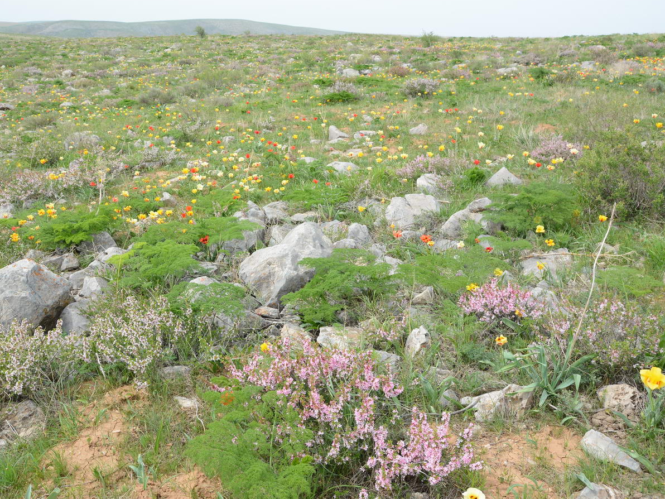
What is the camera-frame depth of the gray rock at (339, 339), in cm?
290.4
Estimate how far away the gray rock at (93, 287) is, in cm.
370.7
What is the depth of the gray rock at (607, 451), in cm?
208.6
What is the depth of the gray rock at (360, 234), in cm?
443.0
